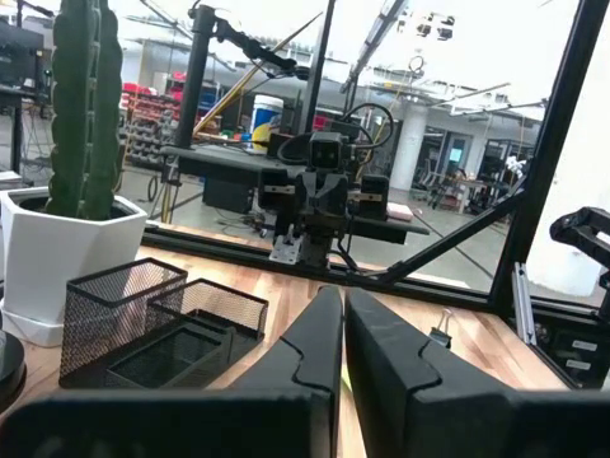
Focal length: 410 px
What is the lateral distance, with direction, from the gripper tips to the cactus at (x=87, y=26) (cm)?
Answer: 22.1 centimeters left
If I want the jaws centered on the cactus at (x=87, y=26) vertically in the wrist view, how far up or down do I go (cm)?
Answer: 10.8 centimeters up
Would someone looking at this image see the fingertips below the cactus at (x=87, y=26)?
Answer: yes
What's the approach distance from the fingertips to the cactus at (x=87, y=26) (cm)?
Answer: 33.7 centimeters
